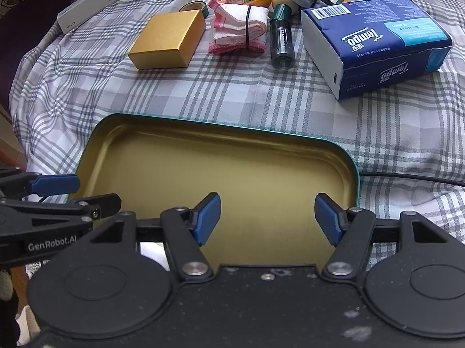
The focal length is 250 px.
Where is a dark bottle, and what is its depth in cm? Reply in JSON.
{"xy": [282, 44], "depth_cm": 27.1}
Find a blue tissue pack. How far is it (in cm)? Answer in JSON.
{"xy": [376, 46], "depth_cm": 21.3}
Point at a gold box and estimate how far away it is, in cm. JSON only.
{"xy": [168, 40], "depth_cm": 28.6}
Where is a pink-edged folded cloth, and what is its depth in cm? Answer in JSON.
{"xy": [236, 29], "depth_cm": 27.0}
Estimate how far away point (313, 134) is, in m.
0.249
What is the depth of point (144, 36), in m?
0.300
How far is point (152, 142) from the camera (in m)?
0.269
